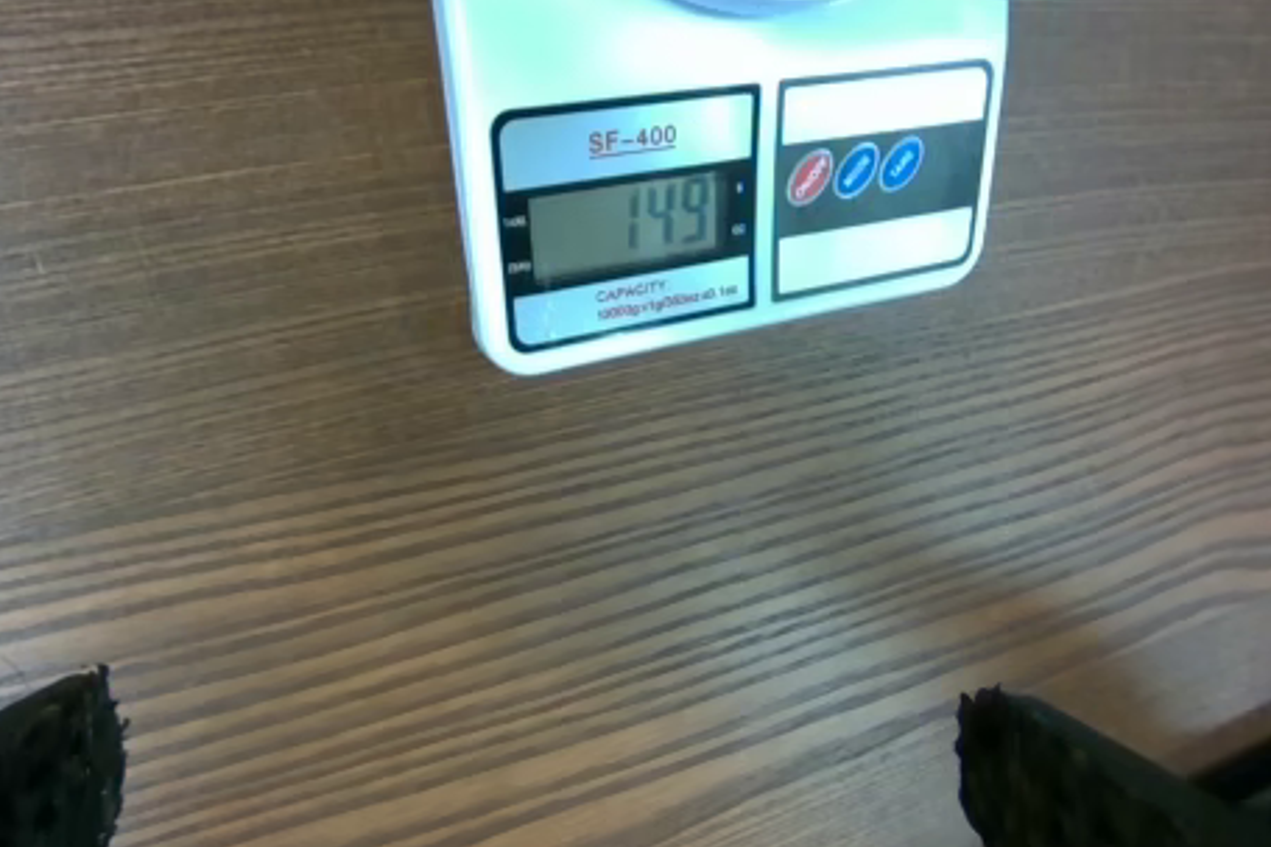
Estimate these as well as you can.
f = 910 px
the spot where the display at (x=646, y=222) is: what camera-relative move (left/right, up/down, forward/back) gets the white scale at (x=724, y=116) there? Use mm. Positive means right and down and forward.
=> -18, +25, +2
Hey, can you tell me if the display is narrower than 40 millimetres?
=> Yes.
